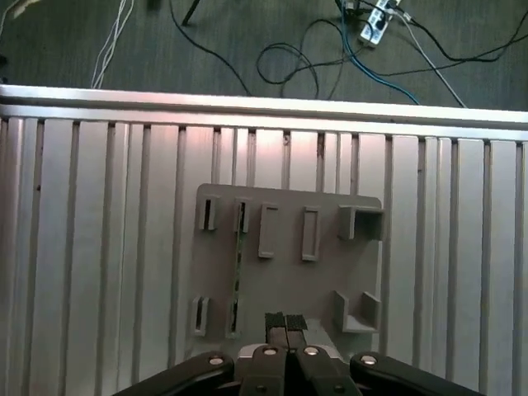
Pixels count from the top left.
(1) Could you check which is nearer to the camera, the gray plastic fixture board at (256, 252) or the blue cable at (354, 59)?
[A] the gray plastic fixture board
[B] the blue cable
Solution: [A] the gray plastic fixture board
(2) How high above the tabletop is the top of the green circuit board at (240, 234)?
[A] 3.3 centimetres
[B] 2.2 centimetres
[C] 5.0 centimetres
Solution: [A] 3.3 centimetres
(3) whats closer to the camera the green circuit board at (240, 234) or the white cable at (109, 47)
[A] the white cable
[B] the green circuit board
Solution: [B] the green circuit board
